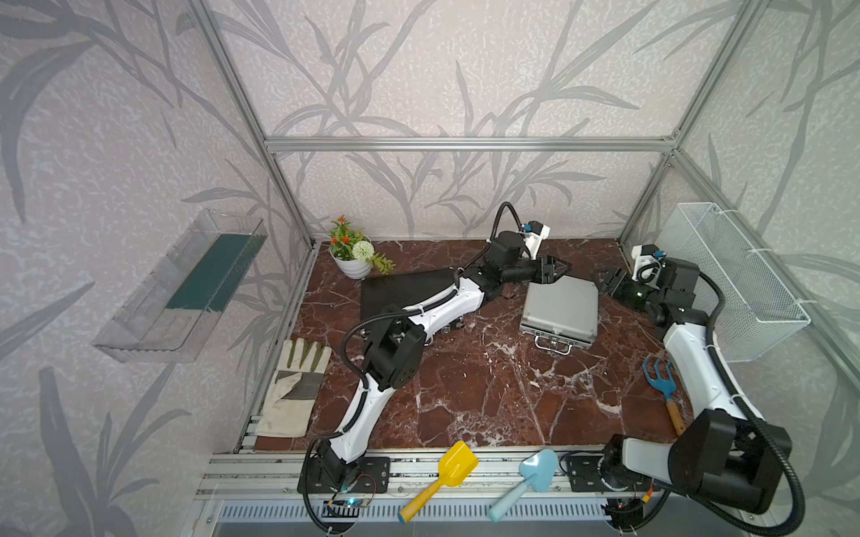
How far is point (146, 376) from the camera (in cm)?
62.0
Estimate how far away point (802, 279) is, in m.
0.640
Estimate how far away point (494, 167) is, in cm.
104.6
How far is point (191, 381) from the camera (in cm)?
72.6
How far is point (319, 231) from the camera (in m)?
1.238
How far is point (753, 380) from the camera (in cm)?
73.9
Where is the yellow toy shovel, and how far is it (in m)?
(455, 466), 0.762 m
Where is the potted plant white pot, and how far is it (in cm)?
(353, 251), 99.4 cm
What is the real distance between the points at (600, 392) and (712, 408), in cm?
47.4
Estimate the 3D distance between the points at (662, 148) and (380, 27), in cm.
82.8
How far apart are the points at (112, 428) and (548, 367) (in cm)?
91.8
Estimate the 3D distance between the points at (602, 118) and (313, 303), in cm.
103.1
